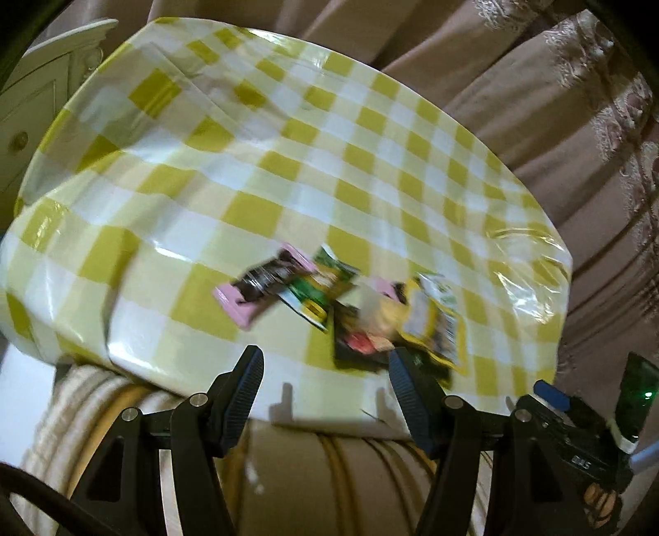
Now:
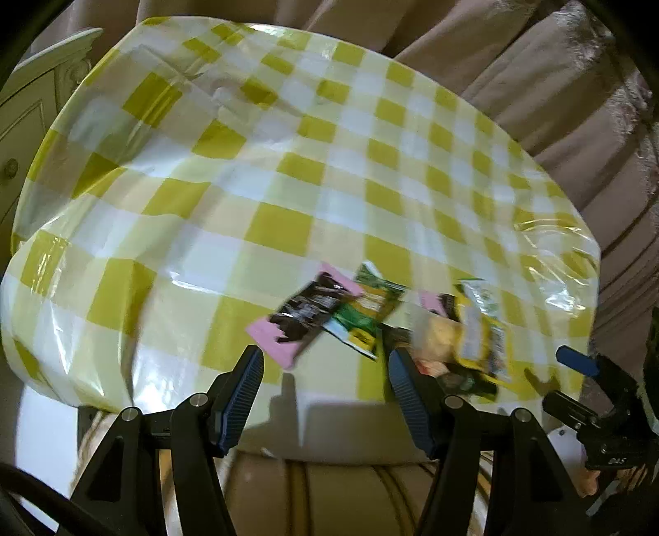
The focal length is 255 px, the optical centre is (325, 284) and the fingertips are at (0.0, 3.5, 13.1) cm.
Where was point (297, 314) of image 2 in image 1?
[256, 282]
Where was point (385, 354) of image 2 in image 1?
[334, 327]
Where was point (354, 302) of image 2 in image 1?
[308, 277]
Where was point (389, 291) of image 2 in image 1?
[342, 271]
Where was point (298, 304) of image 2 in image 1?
[258, 273]
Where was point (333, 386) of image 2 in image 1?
[284, 349]
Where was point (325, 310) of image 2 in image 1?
[281, 280]
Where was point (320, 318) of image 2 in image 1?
[276, 287]
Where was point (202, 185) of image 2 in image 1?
[190, 172]
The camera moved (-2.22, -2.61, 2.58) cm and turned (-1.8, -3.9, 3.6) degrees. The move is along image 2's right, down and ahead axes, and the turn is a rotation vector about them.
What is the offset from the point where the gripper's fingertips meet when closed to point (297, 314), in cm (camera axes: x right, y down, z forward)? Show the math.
In image 1: (256, 282)
Lens distortion: small
Corrected for the turn = (256, 282) rotated by (1.8, 3.9, -3.6) degrees = (274, 278)
Disparity in y = 278 - 314 = -36 px
Pixels from centre = 278 - 284 = -6 px
Depth = (focal length · move down - pixels from centre · move ahead) / disparity = (255 · (-2.61) - (-6) · 2.58) / (-36) = (-665.55 - (-15.48)) / (-36) = -650.07 / (-36) = 18.1 cm
Right of the camera = (x - centre x) · depth / focal length = (297 - 325) · 18.1 / 255 = -2.0 cm
Down from the camera = (y - centre y) · depth / focal length = (314 - 284) · 18.1 / 255 = 2.1 cm
Offset = (right, down, depth) - fingertips = (-2.0, 2.1, 18.1) - (0.0, 3.5, 13.1) = (-2.0, -1.4, 5.0) cm
Would the fingertips close on that exact spot? no
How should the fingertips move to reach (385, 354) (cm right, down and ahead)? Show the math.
In image 1: (334, 327)
Lens distortion: too large to triangulate
Estimated depth ≈ 19.0 cm
Right of the camera ≈ 4.7 cm
Down from the camera ≈ 5.5 cm
Offset = (right, down, depth) - fingertips = (4.7, 5.5, 19.0) - (0.0, 3.5, 13.1) = (4.7, 2.0, 5.9) cm
Would the fingertips close on that exact spot? no
